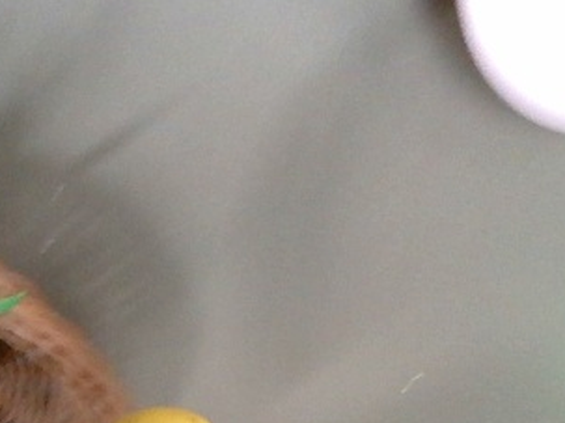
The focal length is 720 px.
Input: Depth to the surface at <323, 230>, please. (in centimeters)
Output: 37.1 cm
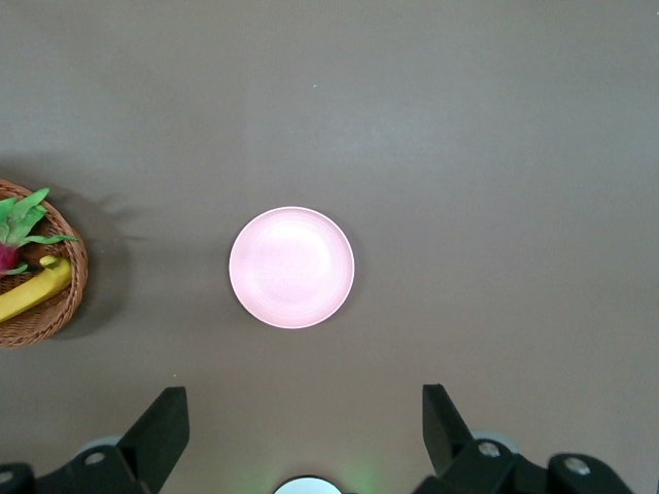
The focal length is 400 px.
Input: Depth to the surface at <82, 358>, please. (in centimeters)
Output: 65.9 cm
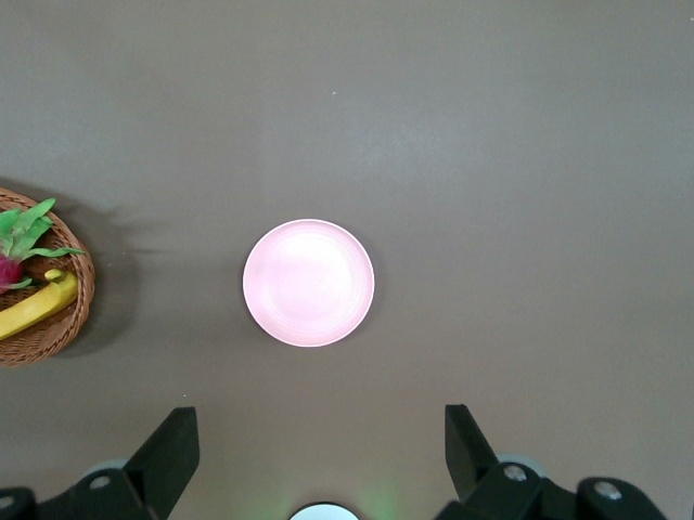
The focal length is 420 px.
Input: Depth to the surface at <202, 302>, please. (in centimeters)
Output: 65.2 cm
